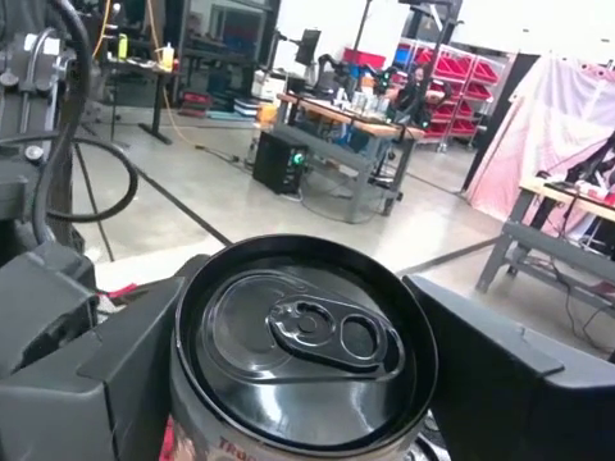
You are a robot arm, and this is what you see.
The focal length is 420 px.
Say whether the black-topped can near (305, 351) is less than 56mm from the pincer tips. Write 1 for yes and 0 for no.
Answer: 1
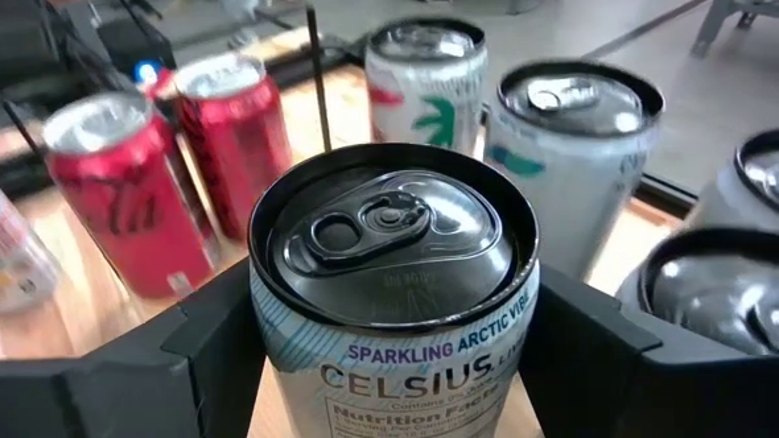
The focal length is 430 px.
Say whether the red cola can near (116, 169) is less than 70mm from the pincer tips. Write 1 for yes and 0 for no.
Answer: 0
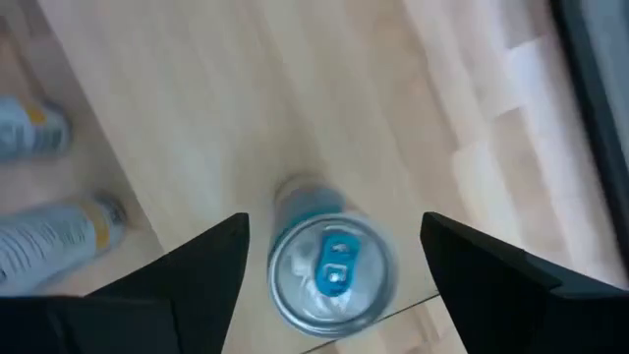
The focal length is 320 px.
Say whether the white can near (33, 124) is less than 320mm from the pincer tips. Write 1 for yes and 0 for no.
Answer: 1
